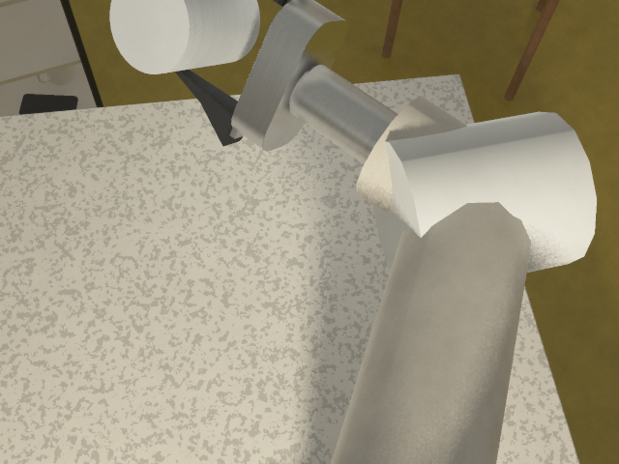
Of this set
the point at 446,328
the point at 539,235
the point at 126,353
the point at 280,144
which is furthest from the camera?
the point at 126,353

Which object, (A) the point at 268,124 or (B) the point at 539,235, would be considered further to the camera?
(A) the point at 268,124

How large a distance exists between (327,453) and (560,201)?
0.428 meters

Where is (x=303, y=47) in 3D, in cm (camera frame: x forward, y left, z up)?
(49.3, 0.4, 12.3)

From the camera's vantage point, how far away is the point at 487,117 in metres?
2.112

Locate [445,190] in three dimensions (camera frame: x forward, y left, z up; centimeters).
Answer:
(44.1, -8.1, 2.5)

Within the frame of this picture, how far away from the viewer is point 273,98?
0.514 m

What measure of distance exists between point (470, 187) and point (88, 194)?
0.586m

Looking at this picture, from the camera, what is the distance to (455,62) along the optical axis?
7.219 ft

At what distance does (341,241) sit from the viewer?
887mm

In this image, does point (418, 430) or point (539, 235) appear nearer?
point (418, 430)

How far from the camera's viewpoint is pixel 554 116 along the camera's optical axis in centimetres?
47.9

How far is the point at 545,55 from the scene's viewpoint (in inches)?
87.75

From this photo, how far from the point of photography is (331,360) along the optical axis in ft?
2.683

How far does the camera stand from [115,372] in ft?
2.625

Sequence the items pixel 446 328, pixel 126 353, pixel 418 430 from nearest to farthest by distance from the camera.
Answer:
pixel 418 430 → pixel 446 328 → pixel 126 353

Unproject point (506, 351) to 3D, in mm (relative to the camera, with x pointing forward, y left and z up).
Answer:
(398, -106, -64)

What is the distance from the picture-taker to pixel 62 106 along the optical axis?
2.036 m

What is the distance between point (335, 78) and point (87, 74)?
4.942ft

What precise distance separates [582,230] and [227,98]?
279mm

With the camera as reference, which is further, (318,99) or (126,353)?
(126,353)

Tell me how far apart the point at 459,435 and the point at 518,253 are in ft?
0.428

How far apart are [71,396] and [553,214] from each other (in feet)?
1.823
